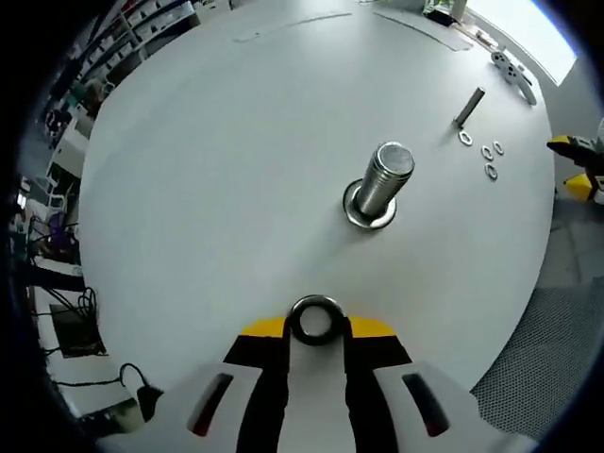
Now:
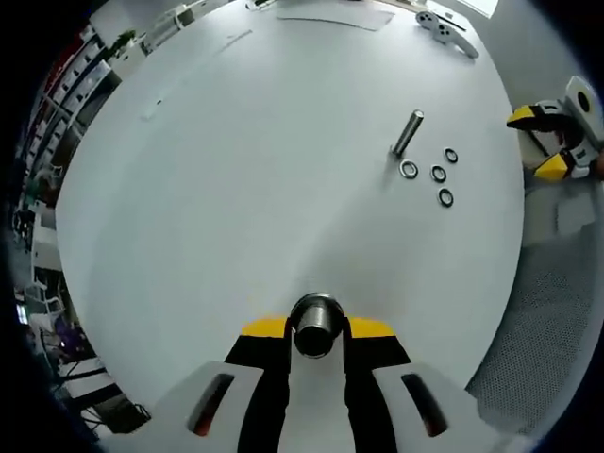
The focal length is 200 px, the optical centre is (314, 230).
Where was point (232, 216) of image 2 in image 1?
[310, 111]
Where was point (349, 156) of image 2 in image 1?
[421, 110]
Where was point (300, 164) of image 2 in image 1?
[380, 100]
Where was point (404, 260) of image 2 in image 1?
[454, 198]
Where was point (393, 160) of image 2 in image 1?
[453, 127]
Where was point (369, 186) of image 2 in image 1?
[433, 134]
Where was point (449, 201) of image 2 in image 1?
[494, 176]
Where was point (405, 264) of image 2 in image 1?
[454, 203]
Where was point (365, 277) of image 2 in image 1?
[419, 196]
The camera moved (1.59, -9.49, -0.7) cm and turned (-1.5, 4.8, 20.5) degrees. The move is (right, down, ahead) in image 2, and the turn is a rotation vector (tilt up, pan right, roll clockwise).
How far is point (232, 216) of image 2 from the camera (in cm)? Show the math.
Match in image 1: (310, 111)
Lens distortion: too large to triangulate
Depth ≈ 16.9 cm
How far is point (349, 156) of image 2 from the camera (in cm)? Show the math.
Match in image 1: (421, 110)
Lens distortion: too large to triangulate
Depth ≈ 17.6 cm
